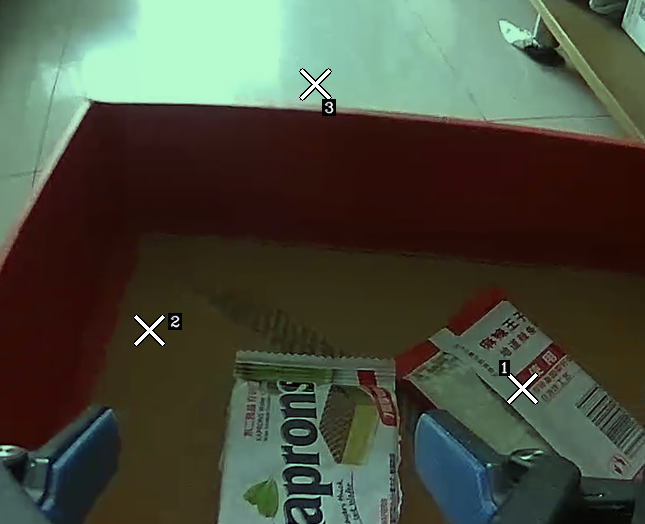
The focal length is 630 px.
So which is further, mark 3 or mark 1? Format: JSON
{"answer": "mark 3"}
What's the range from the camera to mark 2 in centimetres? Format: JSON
{"answer_cm": 23.6}
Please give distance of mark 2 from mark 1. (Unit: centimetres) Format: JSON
{"answer_cm": 14.2}
